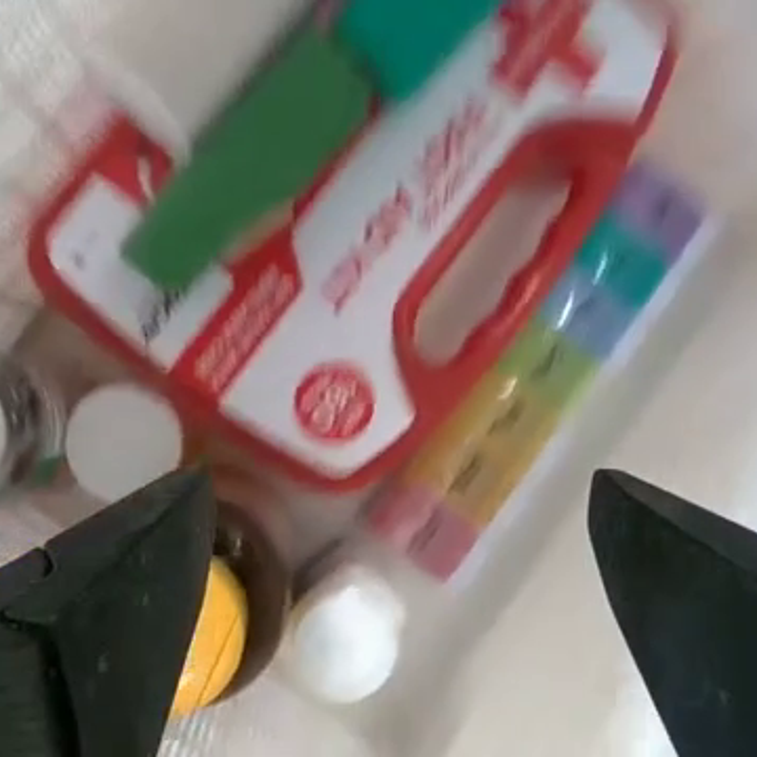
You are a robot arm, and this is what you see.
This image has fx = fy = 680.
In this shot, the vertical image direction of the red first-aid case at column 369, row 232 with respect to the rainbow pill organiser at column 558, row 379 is up.
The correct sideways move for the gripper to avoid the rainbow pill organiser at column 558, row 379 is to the left.
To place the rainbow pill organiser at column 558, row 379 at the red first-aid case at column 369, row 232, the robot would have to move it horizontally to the left in the image.
